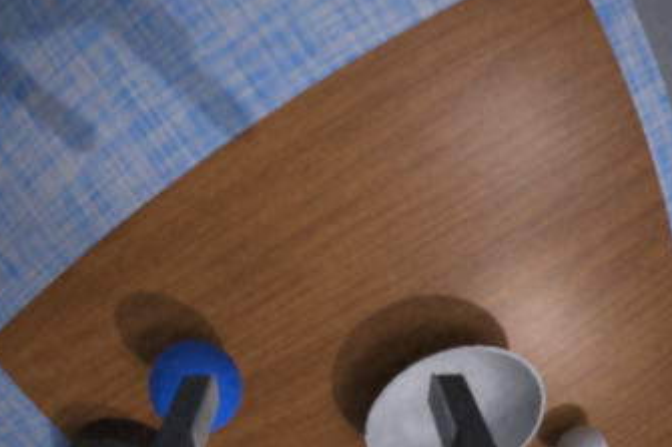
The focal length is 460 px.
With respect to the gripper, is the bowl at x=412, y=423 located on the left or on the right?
Right
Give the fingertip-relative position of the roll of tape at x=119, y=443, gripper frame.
Left 14.3 cm, then down 12.2 cm, then forward 9.6 cm
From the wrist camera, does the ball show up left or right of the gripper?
Left
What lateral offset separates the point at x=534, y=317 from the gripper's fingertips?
Right 13.8 cm
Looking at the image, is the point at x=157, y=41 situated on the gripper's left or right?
Left
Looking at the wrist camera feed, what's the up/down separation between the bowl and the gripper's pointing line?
Down 11.4 cm
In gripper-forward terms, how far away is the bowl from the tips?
~11.7 cm
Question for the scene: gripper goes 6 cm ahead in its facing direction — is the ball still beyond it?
Yes
